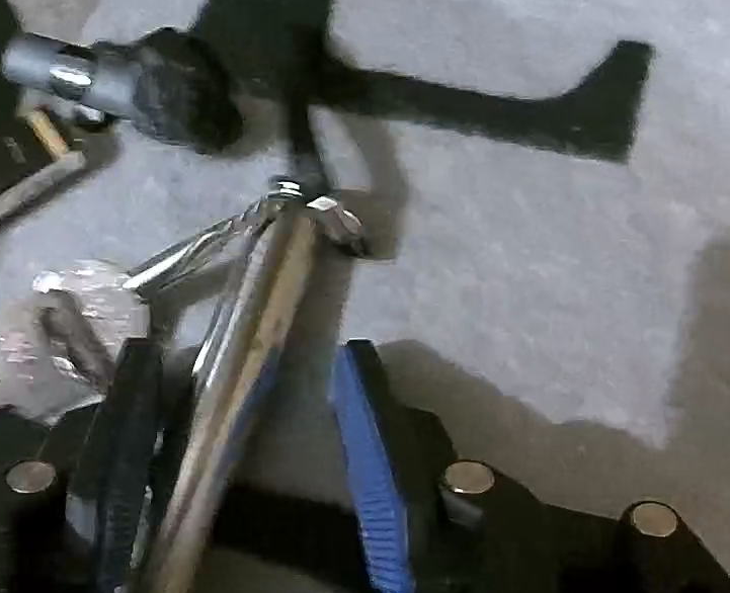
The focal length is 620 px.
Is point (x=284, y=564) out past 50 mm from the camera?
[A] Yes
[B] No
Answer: A
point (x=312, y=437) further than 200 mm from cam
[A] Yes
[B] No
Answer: B
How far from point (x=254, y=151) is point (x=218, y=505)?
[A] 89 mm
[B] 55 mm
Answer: A
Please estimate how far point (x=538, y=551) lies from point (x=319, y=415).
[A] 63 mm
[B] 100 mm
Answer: A
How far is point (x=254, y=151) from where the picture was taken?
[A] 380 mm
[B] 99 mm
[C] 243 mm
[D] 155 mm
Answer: D
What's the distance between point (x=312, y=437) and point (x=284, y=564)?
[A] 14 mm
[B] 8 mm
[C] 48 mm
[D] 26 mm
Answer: D
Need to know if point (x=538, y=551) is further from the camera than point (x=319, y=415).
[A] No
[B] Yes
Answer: A
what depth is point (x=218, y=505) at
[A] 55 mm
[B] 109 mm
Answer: B
